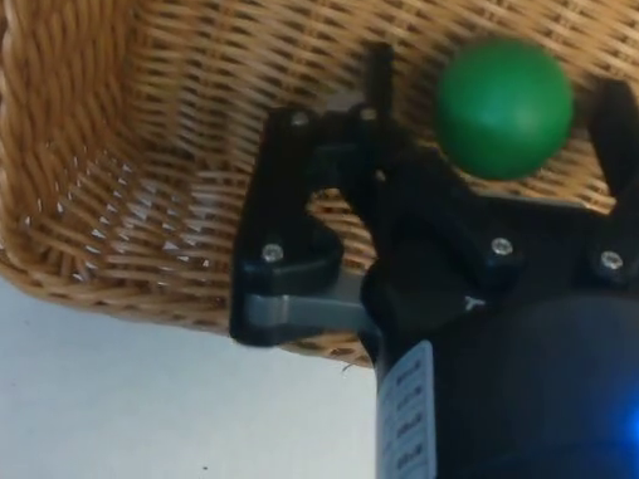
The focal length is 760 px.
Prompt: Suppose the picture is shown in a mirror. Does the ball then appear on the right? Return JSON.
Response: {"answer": "no"}

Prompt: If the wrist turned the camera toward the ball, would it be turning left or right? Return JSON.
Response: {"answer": "right"}

